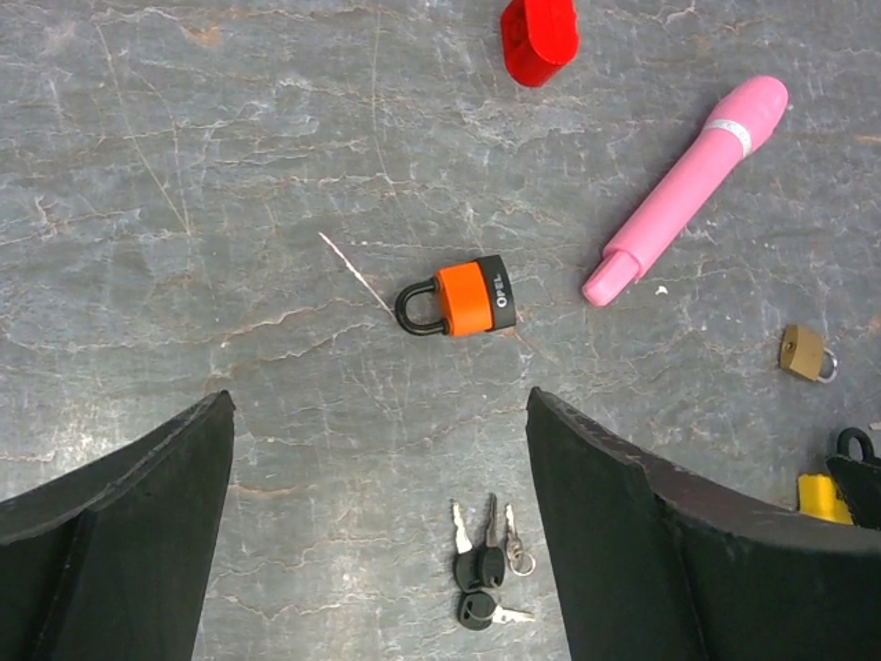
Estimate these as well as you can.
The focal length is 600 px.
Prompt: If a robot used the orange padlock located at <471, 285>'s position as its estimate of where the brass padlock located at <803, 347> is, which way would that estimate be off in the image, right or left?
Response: left

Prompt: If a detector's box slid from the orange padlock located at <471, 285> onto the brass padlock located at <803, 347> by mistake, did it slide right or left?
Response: right

